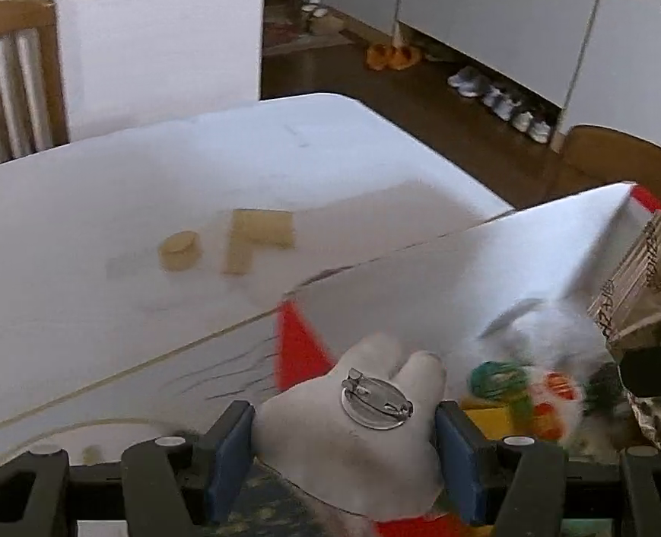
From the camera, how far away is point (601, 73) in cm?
178.8

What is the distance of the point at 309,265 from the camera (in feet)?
1.414

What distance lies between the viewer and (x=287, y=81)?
2.371 meters

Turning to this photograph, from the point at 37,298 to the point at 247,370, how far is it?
6.67 inches

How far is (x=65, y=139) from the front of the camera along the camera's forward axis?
3.522 feet

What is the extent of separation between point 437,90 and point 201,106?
139.8 centimetres

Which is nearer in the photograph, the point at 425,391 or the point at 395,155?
the point at 425,391

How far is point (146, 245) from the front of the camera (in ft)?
1.410

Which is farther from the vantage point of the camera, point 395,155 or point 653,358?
point 395,155

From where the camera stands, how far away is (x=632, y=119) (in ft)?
5.776

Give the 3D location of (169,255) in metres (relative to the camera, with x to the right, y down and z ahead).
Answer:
(-0.118, -0.010, 0.408)

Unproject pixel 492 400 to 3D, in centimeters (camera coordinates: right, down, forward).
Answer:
(9.4, 7.6, 31.6)

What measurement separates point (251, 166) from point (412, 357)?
15.38 inches

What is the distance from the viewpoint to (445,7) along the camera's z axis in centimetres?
226.5

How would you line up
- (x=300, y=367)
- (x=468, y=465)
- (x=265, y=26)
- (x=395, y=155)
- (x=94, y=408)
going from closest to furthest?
(x=468, y=465), (x=300, y=367), (x=94, y=408), (x=395, y=155), (x=265, y=26)

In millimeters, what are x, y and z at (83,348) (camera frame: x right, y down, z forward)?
(-165, 53, 353)

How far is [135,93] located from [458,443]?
1.286 metres

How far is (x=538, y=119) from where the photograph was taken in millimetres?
2135

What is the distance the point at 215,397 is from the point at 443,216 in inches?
10.20

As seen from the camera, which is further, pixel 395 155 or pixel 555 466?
pixel 395 155

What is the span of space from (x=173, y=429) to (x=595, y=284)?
1.090 feet

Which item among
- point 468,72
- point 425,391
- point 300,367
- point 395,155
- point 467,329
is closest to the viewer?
point 425,391

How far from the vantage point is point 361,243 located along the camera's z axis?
1.486 feet
